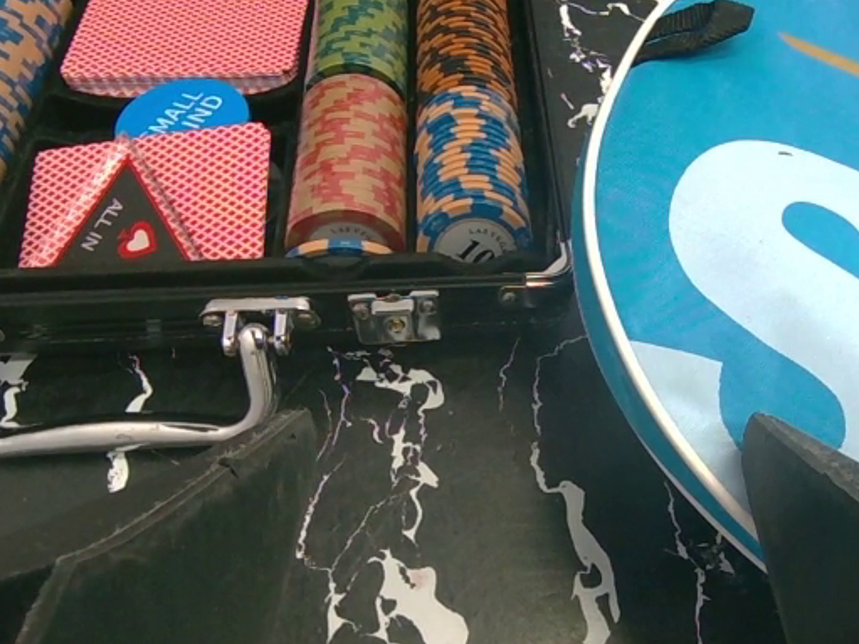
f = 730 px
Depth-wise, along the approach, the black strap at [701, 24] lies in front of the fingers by 12.1 centimetres.
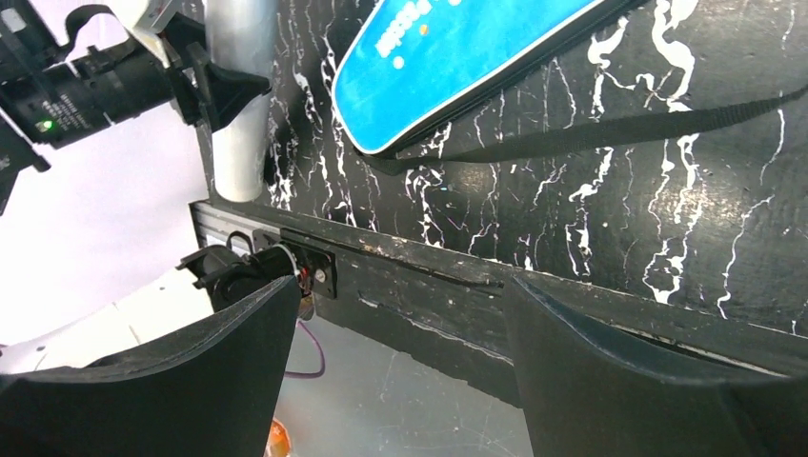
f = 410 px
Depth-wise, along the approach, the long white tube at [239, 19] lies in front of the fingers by 30.8 centimetres.
